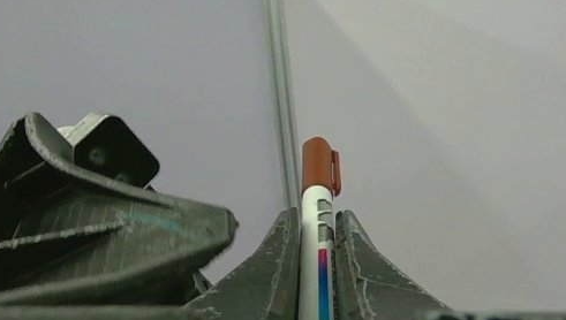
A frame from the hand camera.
the surface at (x=221, y=119) or the surface at (x=478, y=154) nearer camera:
the surface at (x=478, y=154)
the surface at (x=214, y=115) or the surface at (x=518, y=302) nearer camera:
the surface at (x=518, y=302)
the surface at (x=244, y=176) or the surface at (x=429, y=226) nearer camera:
the surface at (x=429, y=226)
camera depth of the surface at (x=340, y=92):
923 millimetres
real distance the surface at (x=478, y=154) to the surface at (x=429, y=226):
152 millimetres
the surface at (x=214, y=115) / the surface at (x=518, y=302) distance:
588 millimetres
